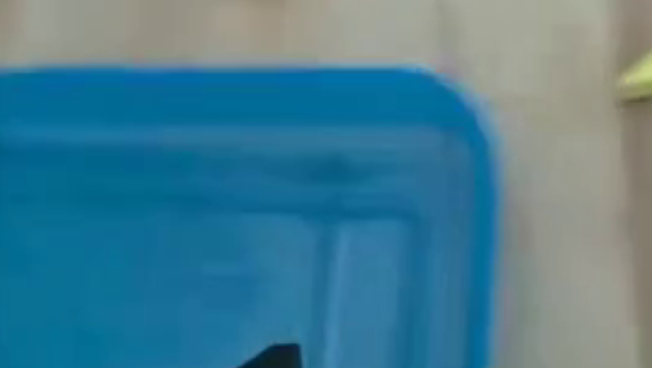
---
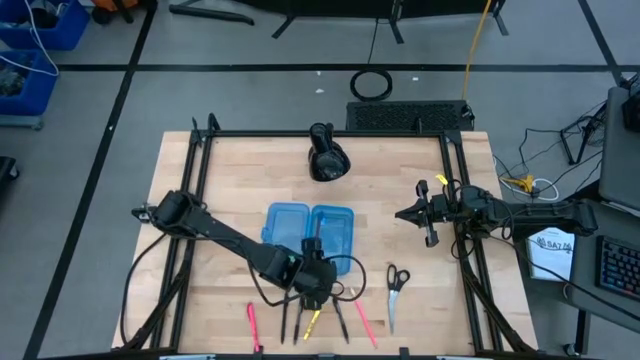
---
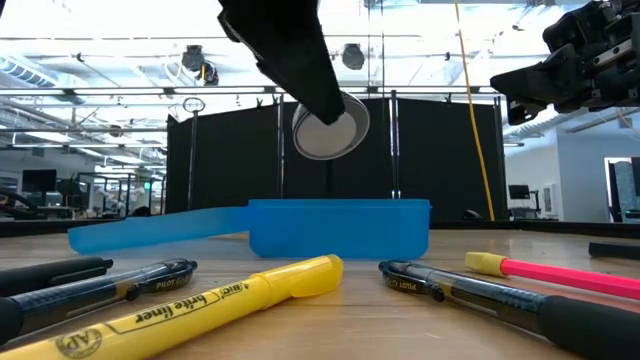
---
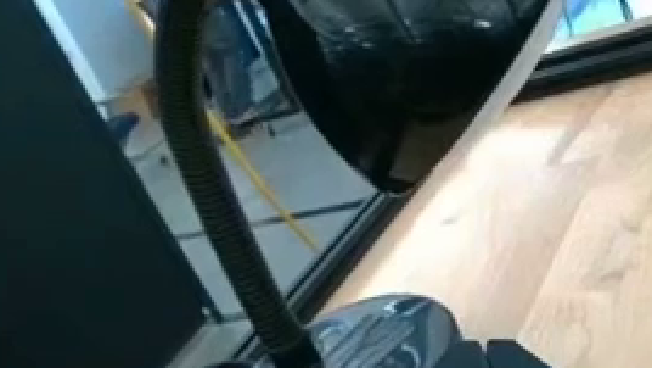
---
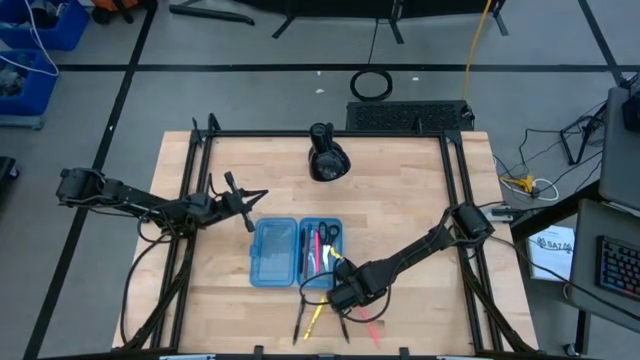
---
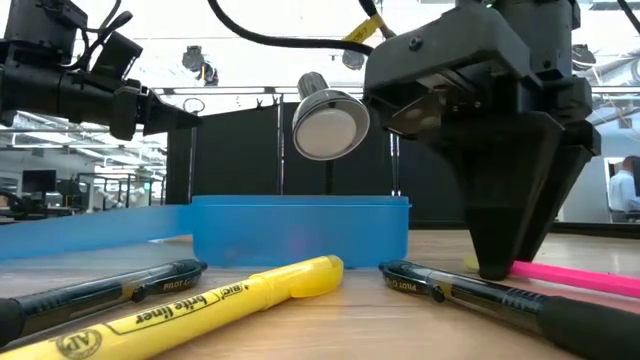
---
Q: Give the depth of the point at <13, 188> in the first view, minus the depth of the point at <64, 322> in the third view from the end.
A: -1873 mm
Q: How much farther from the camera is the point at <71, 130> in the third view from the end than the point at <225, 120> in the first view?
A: 2052 mm
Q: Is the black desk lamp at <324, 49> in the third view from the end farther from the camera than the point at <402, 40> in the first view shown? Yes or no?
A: yes
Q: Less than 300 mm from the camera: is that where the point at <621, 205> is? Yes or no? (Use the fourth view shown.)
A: no
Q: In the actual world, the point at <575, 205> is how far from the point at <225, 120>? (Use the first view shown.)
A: ~99 mm
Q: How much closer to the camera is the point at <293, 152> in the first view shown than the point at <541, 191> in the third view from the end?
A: 327 mm
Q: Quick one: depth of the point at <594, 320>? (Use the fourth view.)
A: ~384 mm
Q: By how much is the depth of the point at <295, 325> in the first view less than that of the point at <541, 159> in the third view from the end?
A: 394 mm
